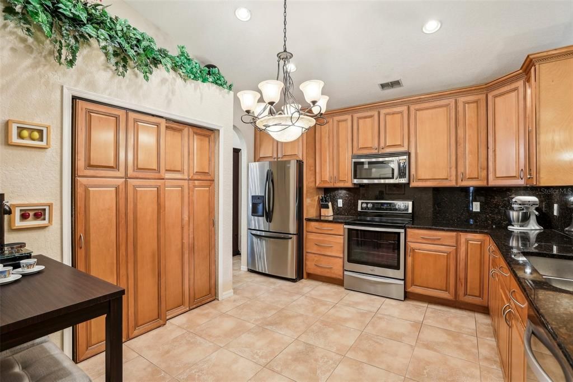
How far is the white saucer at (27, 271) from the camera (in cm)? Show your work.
Edge pixels: (12, 273), (45, 268)
Actual size ≈ 15.3 cm
Apparent size = sqrt((45 - 12)^2 + (273 - 268)^2) = 33 px
Focal length ≈ 280 px
Distance = focal length * actual size / apparent size = 280 * 15.3 / 33 = 129.8 cm
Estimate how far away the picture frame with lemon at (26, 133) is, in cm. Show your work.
Edge pixels: (6, 131), (50, 136)
Actual size ≈ 28.5 cm
Apparent size = sqrt((50 - 6)^2 + (136 - 131)^2) = 44 px
Distance = focal length * actual size / apparent size = 280 * 28.5 / 44 = 181.4 cm
